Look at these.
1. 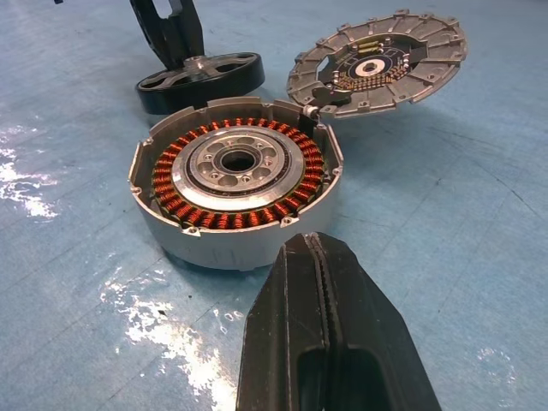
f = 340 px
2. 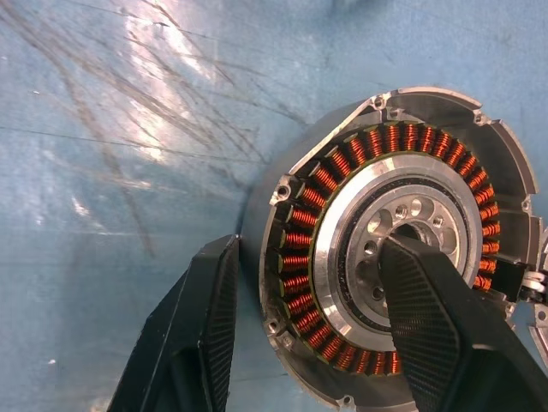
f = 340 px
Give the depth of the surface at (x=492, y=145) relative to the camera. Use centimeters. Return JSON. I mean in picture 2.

{"value_cm": 11.1}

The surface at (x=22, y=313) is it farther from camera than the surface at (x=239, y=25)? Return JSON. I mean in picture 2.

{"value": false}

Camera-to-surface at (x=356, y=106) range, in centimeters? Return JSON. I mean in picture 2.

{"value_cm": 9.8}

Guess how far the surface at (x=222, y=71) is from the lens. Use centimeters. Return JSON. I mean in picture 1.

{"value_cm": 21.0}

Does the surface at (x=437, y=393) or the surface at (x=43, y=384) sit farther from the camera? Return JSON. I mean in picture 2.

{"value": "surface at (x=43, y=384)"}

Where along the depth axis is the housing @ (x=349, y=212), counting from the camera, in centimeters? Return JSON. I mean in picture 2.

{"value_cm": 9.5}

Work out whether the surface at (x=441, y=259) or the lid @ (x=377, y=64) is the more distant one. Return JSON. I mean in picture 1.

{"value": "lid @ (x=377, y=64)"}

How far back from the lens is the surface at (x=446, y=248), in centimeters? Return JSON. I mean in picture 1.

{"value_cm": 15.6}

